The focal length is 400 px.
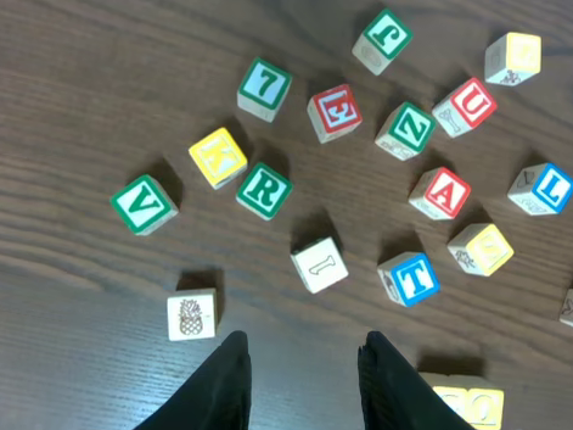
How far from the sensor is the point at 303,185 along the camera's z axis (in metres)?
0.310

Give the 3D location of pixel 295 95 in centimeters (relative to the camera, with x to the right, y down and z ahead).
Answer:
(0.7, -9.4, 31.4)

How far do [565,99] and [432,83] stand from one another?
127mm

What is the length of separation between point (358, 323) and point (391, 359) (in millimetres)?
242

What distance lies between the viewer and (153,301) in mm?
294

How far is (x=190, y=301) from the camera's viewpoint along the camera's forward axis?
267 mm

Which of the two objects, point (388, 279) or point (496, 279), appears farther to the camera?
point (496, 279)

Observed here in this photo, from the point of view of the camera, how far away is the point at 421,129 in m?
0.292

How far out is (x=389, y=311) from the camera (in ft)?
1.027

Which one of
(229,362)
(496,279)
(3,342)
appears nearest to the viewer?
(229,362)

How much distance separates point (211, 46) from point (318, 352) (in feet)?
0.823

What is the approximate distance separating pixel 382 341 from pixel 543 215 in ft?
1.047

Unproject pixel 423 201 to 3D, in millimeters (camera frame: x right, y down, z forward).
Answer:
(104, -10, 296)

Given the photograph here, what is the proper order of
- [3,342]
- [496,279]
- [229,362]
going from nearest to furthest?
[229,362]
[3,342]
[496,279]

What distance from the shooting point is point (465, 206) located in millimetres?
324

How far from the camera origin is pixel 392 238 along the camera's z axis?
316 mm

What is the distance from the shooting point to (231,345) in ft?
0.280

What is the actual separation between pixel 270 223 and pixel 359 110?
11.6cm

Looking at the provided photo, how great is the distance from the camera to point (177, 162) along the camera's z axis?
11.85 inches

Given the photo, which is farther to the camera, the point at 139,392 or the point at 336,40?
the point at 336,40

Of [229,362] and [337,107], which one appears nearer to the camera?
[229,362]

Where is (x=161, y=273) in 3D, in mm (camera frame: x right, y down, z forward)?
(-92, 43, 295)

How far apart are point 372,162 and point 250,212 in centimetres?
10.6
